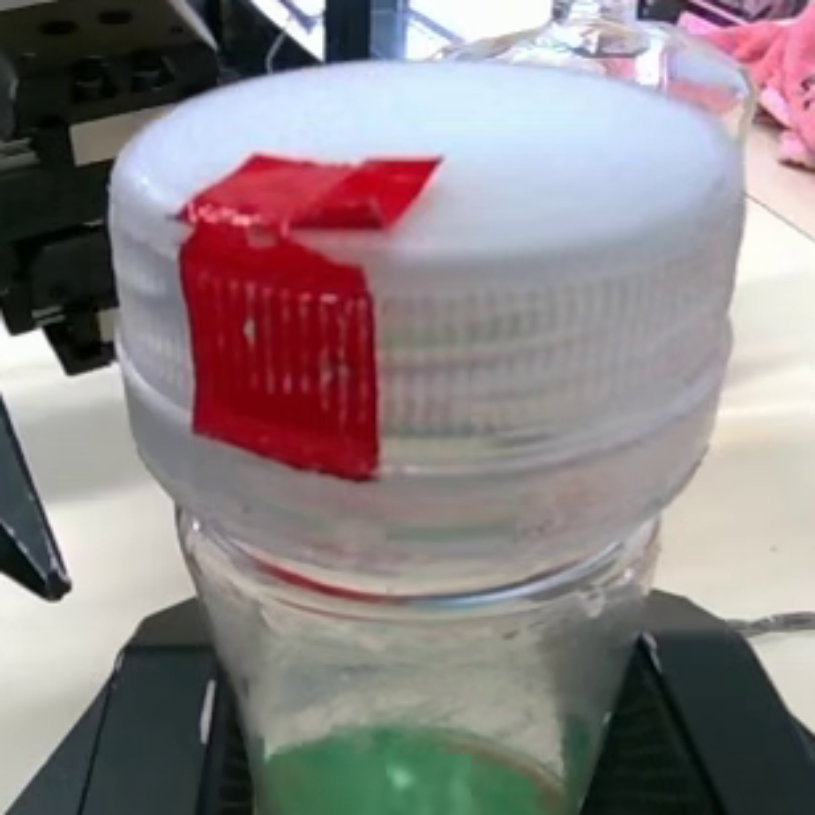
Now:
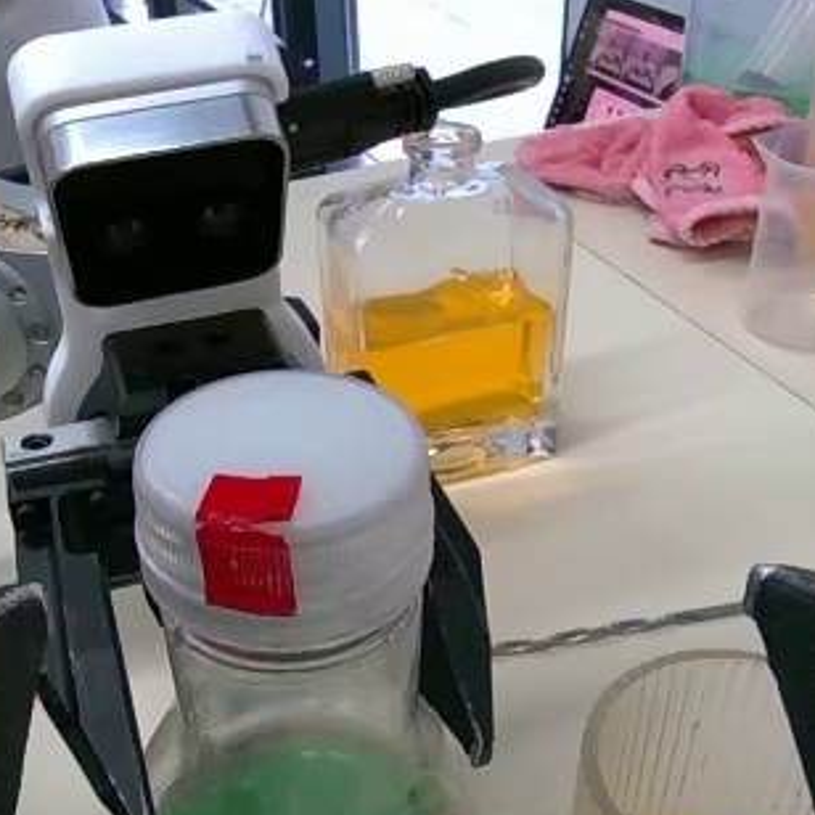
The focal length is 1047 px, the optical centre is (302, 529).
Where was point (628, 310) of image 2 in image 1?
[760, 238]
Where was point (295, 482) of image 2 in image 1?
moved
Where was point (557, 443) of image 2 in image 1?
hidden
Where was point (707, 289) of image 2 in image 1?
out of view
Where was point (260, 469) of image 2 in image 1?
moved
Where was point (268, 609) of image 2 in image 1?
moved
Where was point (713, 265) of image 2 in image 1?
out of view
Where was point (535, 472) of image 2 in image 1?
hidden
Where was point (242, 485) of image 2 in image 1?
moved
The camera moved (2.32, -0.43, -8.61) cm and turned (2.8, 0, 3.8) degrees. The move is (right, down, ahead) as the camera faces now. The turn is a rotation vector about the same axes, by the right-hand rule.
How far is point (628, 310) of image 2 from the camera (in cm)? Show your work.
In image 1: (760, 238)
Lens distortion: small
Without the rotation = (760, 238) rotated by (-2.8, 0, -3.8) degrees = (736, 263)
Parallax in x = 736 − 628 = 108 px
Pixels from centre = 736 − 302 = 434 px
Depth = (focal length × move right − pixels from centre × move ahead) / parallax = (1047 × 2.32 − 434 × (-8.61)) / 108 = (2429.04 − (-3736.74)) / 108 = 6165.78 / 108 = 57.1 cm
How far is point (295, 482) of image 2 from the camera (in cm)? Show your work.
In image 1: it moved, so can't triangulate
Depth ≈ 12.4 cm
